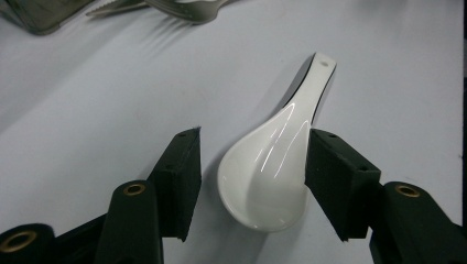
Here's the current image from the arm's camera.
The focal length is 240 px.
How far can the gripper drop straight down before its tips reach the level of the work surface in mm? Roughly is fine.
19 mm
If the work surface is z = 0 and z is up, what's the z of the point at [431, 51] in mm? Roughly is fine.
0 mm
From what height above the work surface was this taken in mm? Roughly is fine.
121 mm
